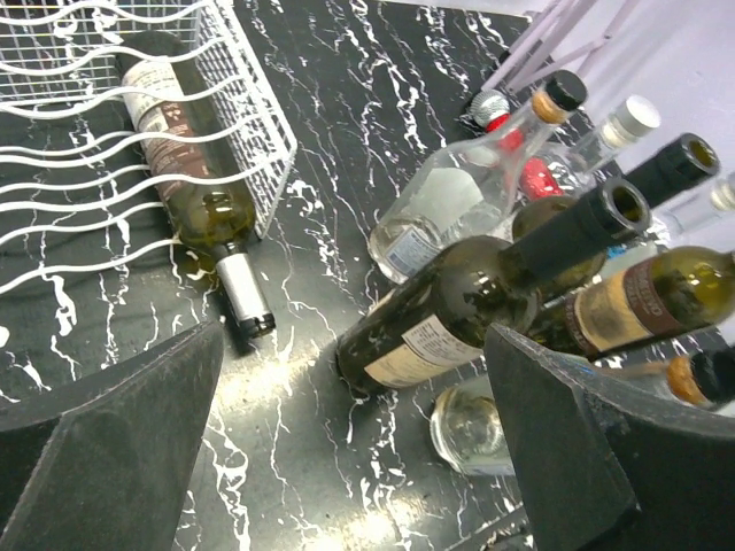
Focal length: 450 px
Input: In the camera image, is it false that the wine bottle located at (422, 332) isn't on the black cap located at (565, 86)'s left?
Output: Yes
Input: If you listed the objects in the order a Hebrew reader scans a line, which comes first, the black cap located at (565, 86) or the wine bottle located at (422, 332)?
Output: The black cap
